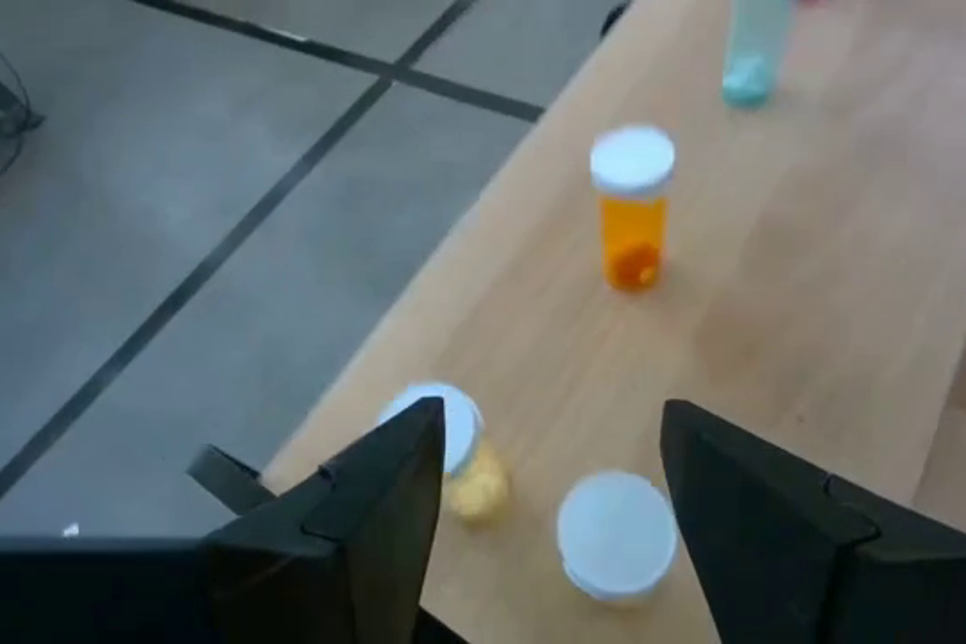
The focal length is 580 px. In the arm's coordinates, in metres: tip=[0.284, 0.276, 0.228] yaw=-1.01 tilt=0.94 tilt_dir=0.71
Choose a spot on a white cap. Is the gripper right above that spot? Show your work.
White cap: pixel (618, 537)
Going straight down, the gripper lands at: (581, 477)
Gap right in the picture ~ 0.008 m
Gap up in the picture ~ -0.014 m
Picture right, in the arm's axes = (cos(yaw), sin(yaw)) = (cos(-1.01), sin(-1.01)) = (0.532, -0.847)
Picture up, in the arm's axes = (-sin(yaw), cos(yaw)) = (0.847, 0.532)
Move = gap right * picture right + gap up * picture up = 0.008 * (0.532, -0.847) + (-0.014) * (0.847, 0.532) = (-0.008, -0.014) m
Target = tip + move = (0.284, 0.276) + (-0.008, -0.014) = (0.276, 0.262) m
Distance to move = sqrt((-0.008)**2 + (-0.014)**2) = 0.016 m
Lined up (within 0.02 m)? 0.016 < 0.02, so yes
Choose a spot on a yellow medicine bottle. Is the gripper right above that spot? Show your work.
Yellow medicine bottle: pixel (469, 458)
Going straight down, the gripper lands at: (581, 477)
Gap right in the picture ~ -0.028 m
Gap up in the picture ~ 0.008 m
Picture right, in the arm's axes = (cos(yaw), sin(yaw)) = (cos(-1.01), sin(-1.01)) = (0.532, -0.847)
Picture up, in the arm's axes = (-sin(yaw), cos(yaw)) = (0.847, 0.532)
Move = gap right * picture right + gap up * picture up = -0.028 * (0.532, -0.847) + 0.008 * (0.847, 0.532) = (-0.008, 0.028) m
Target = tip + move = (0.284, 0.276) + (-0.008, 0.028) = (0.276, 0.304) m
Distance to move = sqrt((-0.008)**2 + 0.028**2) = 0.029 m
Lined up (within 0.02 m)? 0.029 >= 0.02, so no
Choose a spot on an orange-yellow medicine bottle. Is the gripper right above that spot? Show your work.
Orange-yellow medicine bottle: pixel (634, 151)
Going straight down, the gripper lands at: (581, 477)
Gap right in the picture ~ 0.024 m
Gap up in the picture ~ 0.103 m
Picture right, in the arm's axes = (cos(yaw), sin(yaw)) = (cos(-1.01), sin(-1.01)) = (0.532, -0.847)
Picture up, in the arm's axes = (-sin(yaw), cos(yaw)) = (0.847, 0.532)
Move = gap right * picture right + gap up * picture up = 0.024 * (0.532, -0.847) + 0.103 * (0.847, 0.532) = (0.100, 0.034) m
Target = tip + move = (0.284, 0.276) + (0.100, 0.034) = (0.384, 0.310) m
Distance to move = sqrt(0.100**2 + 0.034**2) = 0.106 m
Lined up (within 0.02 m)? 0.106 >= 0.02, so no
